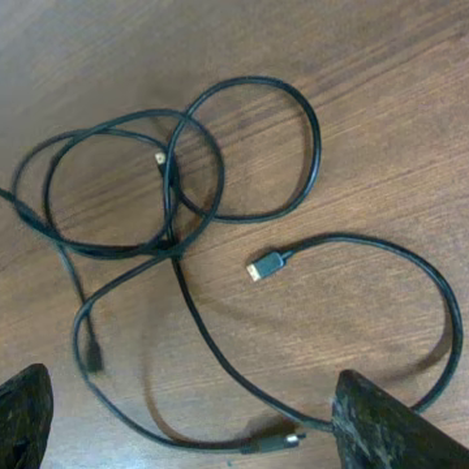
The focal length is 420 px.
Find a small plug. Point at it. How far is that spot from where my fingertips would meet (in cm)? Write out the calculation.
Where the fingertips would meet: at (194, 389), depth ≈ 9.5 cm
Small plug: at (270, 262), depth ≈ 31.9 cm
Ahead = object depth - fingertip depth = 31.9 - 9.5 = 22.4 cm
Right of the fingertips ≈ 5.6 cm
Down from the fingertips ≈ -1.3 cm
Distance = sqrt(ahead^2 + right^2 + down^2) = sqrt(22.4^2 + 5.6^2 + (-1.3)^2) = 23.1 cm
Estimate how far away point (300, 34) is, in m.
0.332
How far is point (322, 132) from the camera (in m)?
0.314
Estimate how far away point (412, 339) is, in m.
0.270
